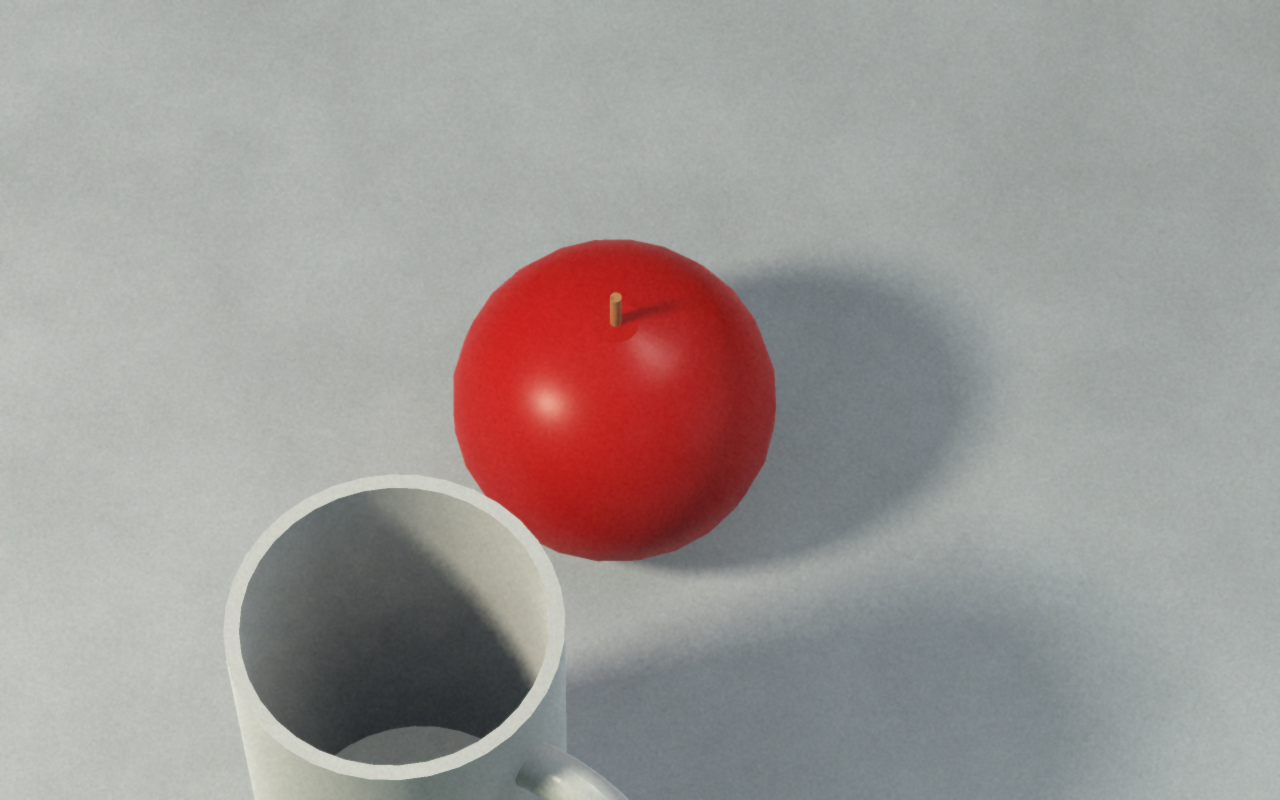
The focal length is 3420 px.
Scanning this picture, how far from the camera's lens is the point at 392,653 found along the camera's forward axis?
735mm

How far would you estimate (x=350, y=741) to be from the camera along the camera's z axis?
0.764 m

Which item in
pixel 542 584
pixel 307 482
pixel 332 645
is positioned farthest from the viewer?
pixel 307 482

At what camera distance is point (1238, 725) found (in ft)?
2.544

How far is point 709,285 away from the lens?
76.3cm

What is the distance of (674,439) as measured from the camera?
2.443ft

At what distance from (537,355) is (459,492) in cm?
8.1

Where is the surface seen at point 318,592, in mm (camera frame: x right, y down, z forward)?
(-66, 39, 698)

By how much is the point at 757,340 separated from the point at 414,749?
0.392 feet

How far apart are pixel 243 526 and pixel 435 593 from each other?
3.98 inches

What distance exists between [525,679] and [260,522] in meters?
0.106

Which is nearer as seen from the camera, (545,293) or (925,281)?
(545,293)

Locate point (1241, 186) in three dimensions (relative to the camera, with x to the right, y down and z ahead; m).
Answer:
(0.150, -0.053, 0.850)

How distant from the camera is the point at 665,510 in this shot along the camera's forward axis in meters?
0.752

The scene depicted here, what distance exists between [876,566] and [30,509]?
0.650 feet

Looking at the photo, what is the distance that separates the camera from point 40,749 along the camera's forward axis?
76.8 cm

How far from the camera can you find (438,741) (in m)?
0.766

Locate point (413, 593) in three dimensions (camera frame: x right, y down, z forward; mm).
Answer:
(-47, 40, 712)

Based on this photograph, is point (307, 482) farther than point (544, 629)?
Yes

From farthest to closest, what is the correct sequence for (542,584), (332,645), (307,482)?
(307,482), (332,645), (542,584)

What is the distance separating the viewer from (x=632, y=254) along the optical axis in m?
0.763

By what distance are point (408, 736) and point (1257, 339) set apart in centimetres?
22.9

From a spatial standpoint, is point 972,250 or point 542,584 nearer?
point 542,584
